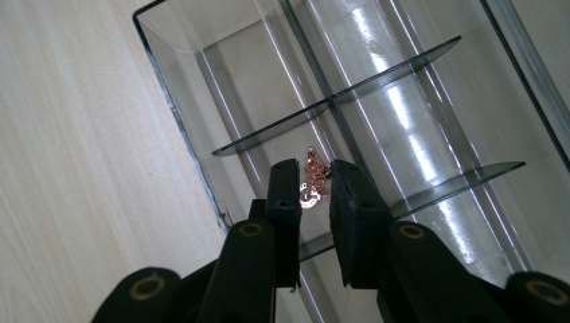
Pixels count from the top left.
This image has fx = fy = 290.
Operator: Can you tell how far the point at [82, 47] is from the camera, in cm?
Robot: The point at [82, 47] sits about 16.7 centimeters away.
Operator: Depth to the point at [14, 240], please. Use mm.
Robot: Estimated at 169 millimeters.
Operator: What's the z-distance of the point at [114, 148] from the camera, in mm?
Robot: Estimated at 164 millimeters.
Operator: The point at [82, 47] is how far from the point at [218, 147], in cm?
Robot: ~10.0 centimeters
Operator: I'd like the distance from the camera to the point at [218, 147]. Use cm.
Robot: Close to 15.8 centimeters.
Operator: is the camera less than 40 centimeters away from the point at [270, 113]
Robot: yes
